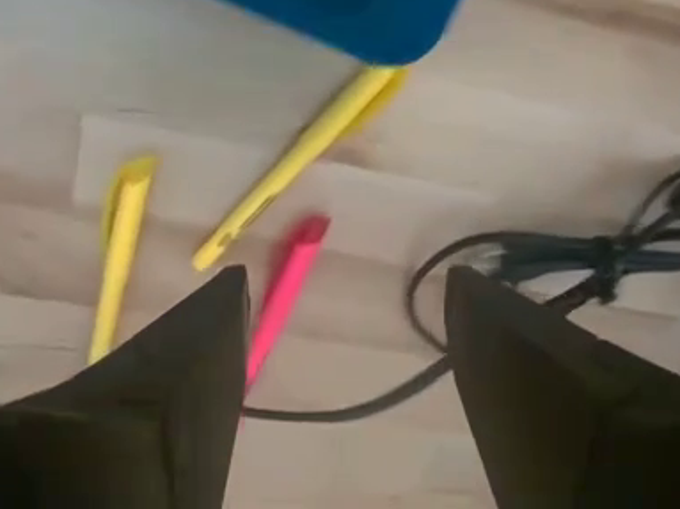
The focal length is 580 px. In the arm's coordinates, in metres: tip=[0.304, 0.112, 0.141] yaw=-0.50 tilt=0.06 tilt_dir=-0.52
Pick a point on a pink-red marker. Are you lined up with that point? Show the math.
Pink-red marker: pixel (274, 293)
Spot straight below the gripper: (299, 114)
Error right in the picture: about -0.012 m
Error up in the picture: about -0.082 m
Picture right, in the arm's axes = (cos(yaw), sin(yaw)) = (cos(-0.50), sin(-0.50)) = (0.878, -0.479)
Picture up, in the arm's axes = (-sin(yaw), cos(yaw)) = (0.479, 0.878)
Move = error right * picture right + error up * picture up = -0.012 * (0.878, -0.479) + (-0.082) * (0.479, 0.878) = (-0.050, -0.066) m
Goal = tip + move = (0.304, 0.112) + (-0.050, -0.066) = (0.254, 0.046) m
Length of the move = sqrt((-0.050)^2 + (-0.066)^2) = 0.083 m
Lined up (within 0.02 m)? 0.083 >= 0.02, so no
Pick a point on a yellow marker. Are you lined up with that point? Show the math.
Yellow marker: pixel (302, 162)
Spot straight below the gripper: (299, 114)
Error right in the picture: about 0.001 m
Error up in the picture: about -0.019 m
Picture right, in the arm's axes = (cos(yaw), sin(yaw)) = (cos(-0.50), sin(-0.50)) = (0.878, -0.479)
Picture up, in the arm's axes = (-sin(yaw), cos(yaw)) = (0.479, 0.878)
Move = error right * picture right + error up * picture up = 0.001 * (0.878, -0.479) + (-0.019) * (0.479, 0.878) = (-0.008, -0.017) m
Goal = tip + move = (0.304, 0.112) + (-0.008, -0.017) = (0.296, 0.095) m
Length of the move = sqrt((-0.008)^2 + (-0.017)^2) = 0.019 m
Lined up (within 0.02 m)? 0.019 < 0.02, so yes
